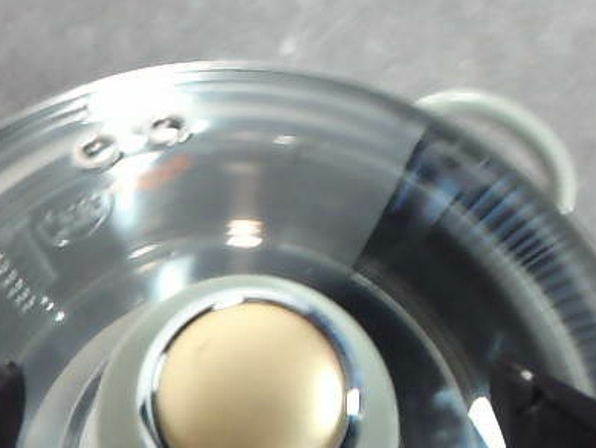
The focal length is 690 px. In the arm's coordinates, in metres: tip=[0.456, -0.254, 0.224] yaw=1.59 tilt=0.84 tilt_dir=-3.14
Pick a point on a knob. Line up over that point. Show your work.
Knob: at (248, 401)
Where the gripper would land: (258, 391)
Gap right in the image ≈ -0.002 m
Gap up in the image ≈ -0.002 m
Image right, in the arm's axes = (cos(yaw), sin(yaw)) = (cos(1.59), sin(1.59)) = (-0.019, 1.000)
Image up, in the arm's axes = (-sin(yaw), cos(yaw)) = (-1.000, -0.019)
Move = gap right · image right + gap up · image up = -0.002 · (-0.019, 1.000) + (-0.002) · (-1.000, -0.019) = (0.002, -0.002) m
New position = tip + move = (0.456, -0.254) + (0.002, -0.002) = (0.458, -0.256) m
Distance to move = √(0.002² + (-0.002)²) = 0.003 m
Lined up before the move (within 0.02 m)? 0.003 < 0.02, so yes
